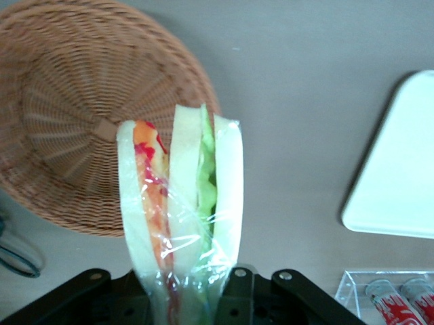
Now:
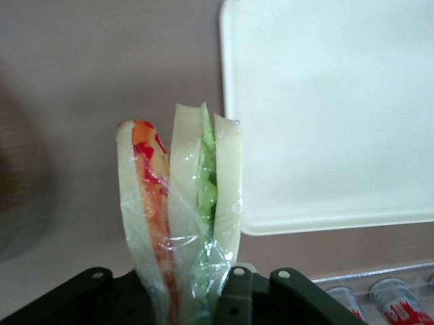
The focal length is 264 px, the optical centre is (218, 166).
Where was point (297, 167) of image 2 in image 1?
[395, 189]
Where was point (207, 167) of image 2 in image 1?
moved
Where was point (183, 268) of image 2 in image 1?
moved
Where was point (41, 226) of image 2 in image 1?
hidden
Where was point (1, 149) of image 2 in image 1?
hidden
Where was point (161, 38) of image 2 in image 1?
[352, 90]
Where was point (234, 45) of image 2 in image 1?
[395, 105]
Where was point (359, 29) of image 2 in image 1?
out of view
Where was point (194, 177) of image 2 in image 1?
moved
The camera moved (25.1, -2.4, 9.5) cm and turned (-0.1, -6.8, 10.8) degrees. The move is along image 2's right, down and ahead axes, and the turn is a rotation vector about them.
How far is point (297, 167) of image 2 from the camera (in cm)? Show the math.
Match in image 1: (395, 189)
Lens distortion: small
With the camera's turn undone = (395, 189) rotated by (0.1, 6.8, -10.8) degrees = (446, 151)
Disparity in x = 446 - 297 = 149 px
Pixels from centre = 446 - 218 = 228 px
Depth = (focal length * move right - pixels from centre * move ahead) / disparity = (264 * 25.1 - 228 * 9.5) / 149 = (6626.4 - 2166) / 149 = 4460.4 / 149 = 29.9 cm
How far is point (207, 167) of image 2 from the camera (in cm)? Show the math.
Match in image 1: it moved, so can't triangulate
Depth by eye ~ 11.4 cm
